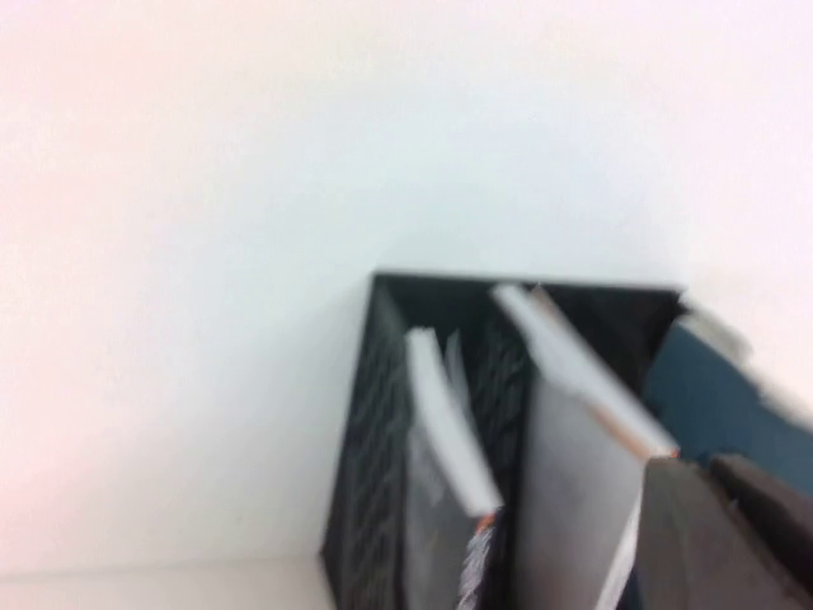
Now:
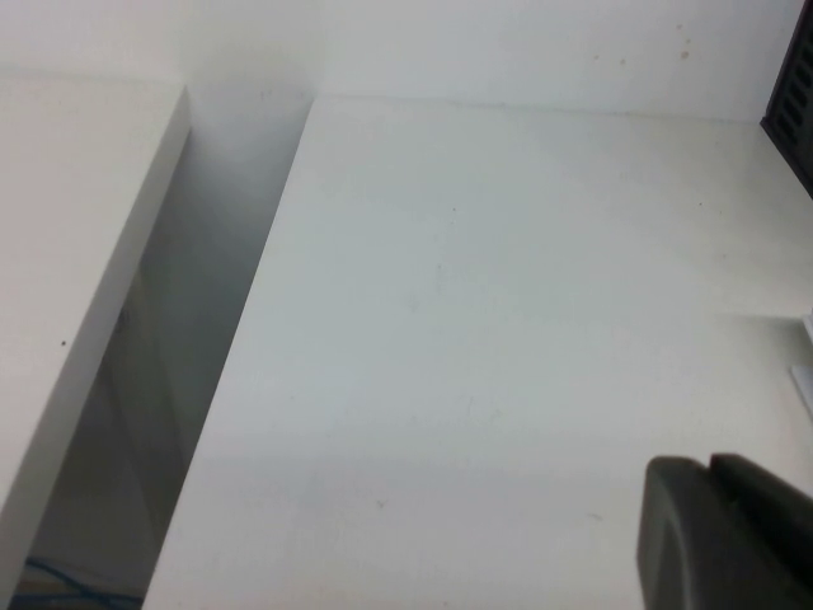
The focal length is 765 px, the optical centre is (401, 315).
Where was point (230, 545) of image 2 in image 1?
out of view
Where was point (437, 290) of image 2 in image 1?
out of view
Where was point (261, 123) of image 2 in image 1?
out of view
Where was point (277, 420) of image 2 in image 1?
out of view
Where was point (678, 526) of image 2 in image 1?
on the gripper
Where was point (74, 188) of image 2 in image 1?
out of view
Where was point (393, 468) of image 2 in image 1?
out of view
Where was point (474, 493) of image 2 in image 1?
out of view
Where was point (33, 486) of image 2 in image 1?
out of view
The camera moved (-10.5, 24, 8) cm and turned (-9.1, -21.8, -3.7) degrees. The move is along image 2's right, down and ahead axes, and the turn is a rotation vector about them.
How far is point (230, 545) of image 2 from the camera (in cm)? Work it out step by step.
In image 1: out of view, so can't triangulate
Depth by eye ≈ 28.2 cm
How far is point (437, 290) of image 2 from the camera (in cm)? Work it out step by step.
In image 1: out of view, so can't triangulate
Depth by eye ≈ 40.7 cm
